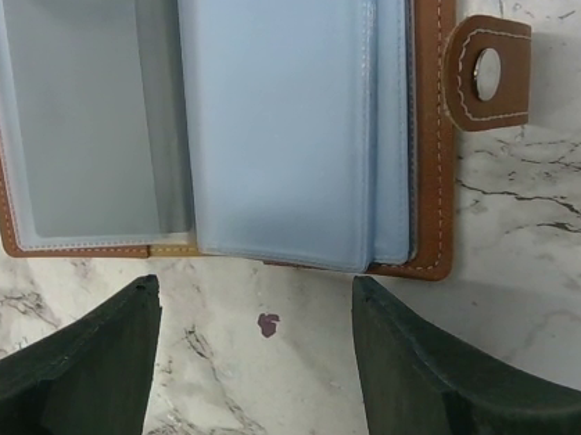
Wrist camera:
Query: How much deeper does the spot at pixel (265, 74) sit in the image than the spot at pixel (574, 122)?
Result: by 2.1 centimetres
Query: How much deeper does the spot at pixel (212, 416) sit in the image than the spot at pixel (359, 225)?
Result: by 5.7 centimetres
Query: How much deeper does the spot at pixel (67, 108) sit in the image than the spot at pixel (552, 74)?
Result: by 4.1 centimetres
